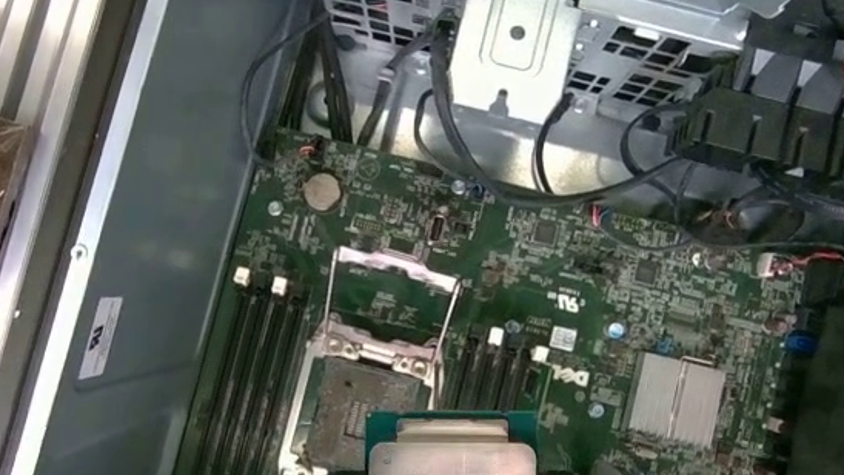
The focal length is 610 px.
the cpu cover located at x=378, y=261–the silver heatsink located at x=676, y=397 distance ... 172 millimeters
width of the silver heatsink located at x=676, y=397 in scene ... 46 millimeters
